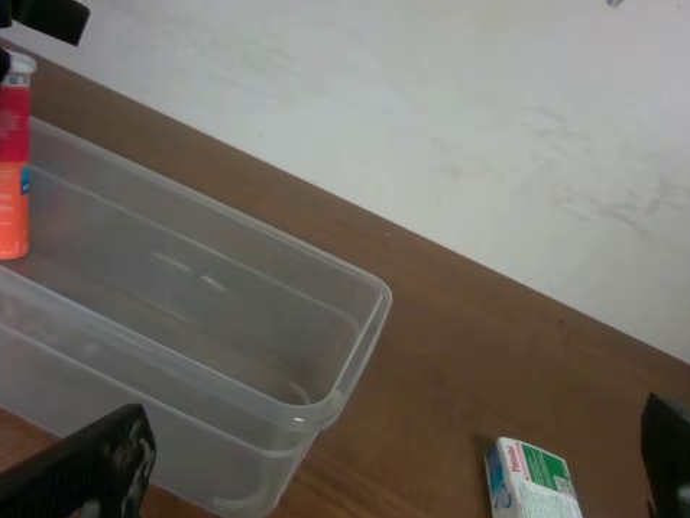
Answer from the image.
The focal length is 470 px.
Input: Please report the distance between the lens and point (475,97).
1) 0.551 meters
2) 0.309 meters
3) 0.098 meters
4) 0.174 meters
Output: 1) 0.551 meters
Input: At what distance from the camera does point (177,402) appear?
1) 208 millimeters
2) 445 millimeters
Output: 1) 208 millimeters
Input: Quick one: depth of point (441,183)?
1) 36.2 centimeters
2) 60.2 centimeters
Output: 2) 60.2 centimeters
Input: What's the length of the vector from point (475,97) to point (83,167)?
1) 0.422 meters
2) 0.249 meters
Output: 1) 0.422 meters
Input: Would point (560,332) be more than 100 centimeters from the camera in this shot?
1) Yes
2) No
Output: 2) No
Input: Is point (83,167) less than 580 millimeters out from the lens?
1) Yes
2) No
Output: 1) Yes
